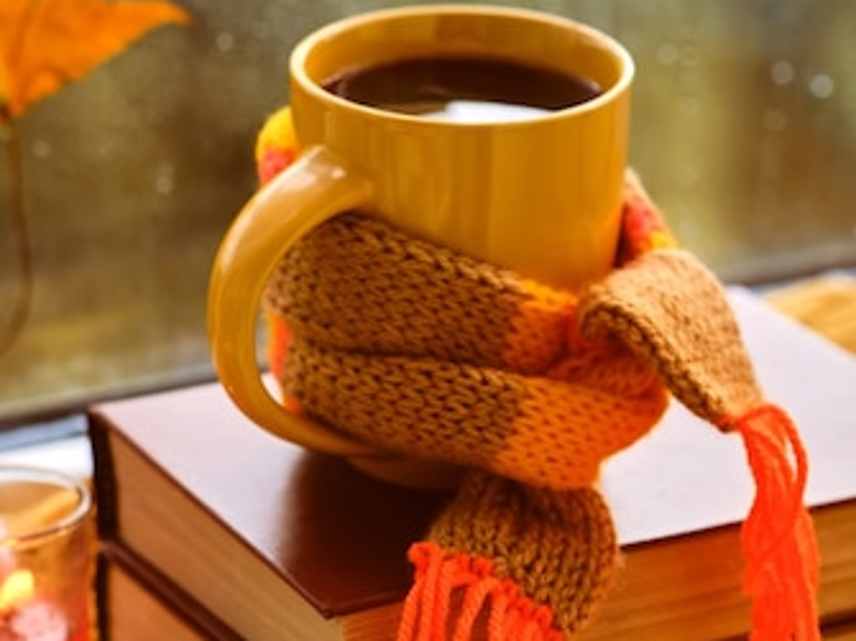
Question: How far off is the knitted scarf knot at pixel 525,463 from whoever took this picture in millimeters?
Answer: 775 millimeters.

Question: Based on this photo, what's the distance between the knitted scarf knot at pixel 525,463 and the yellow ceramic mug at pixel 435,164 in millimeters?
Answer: 74 millimeters.

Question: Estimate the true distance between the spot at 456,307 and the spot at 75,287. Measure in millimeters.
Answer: 243 millimeters.

